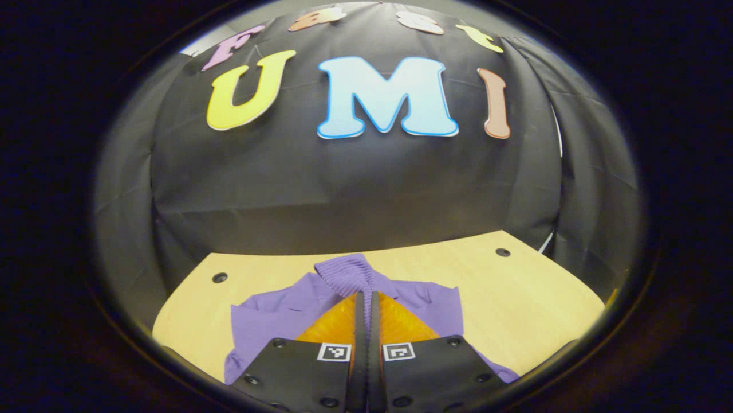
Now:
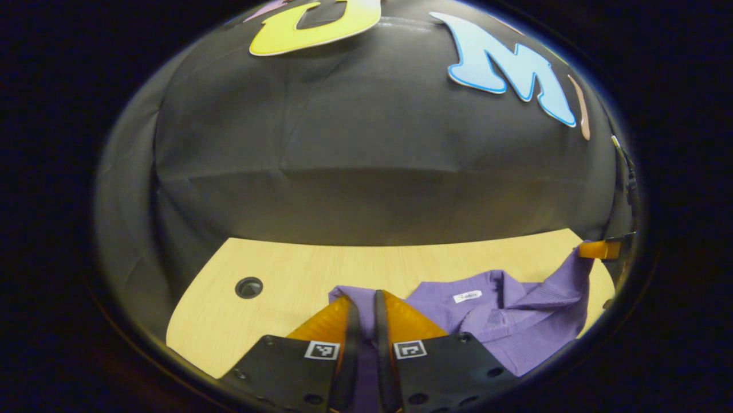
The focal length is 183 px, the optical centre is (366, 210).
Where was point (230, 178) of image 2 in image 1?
[209, 213]
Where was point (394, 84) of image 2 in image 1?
[284, 152]
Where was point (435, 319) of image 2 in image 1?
[306, 292]
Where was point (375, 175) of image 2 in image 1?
[282, 209]
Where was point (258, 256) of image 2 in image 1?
[227, 261]
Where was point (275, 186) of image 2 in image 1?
[234, 218]
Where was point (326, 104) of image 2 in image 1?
[252, 170]
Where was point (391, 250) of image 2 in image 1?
[303, 256]
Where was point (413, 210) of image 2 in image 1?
[310, 229]
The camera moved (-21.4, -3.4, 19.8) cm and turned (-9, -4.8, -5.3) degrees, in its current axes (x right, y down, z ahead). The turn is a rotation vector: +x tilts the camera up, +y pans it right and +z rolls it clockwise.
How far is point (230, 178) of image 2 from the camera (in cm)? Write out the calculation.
Same point in image 1: (209, 213)
Lens distortion: too large to triangulate
Estimated depth ~ 31.3 cm
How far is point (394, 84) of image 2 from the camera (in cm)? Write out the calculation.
Same point in image 1: (284, 152)
Lens distortion: too large to triangulate
Estimated depth ~ 23.1 cm
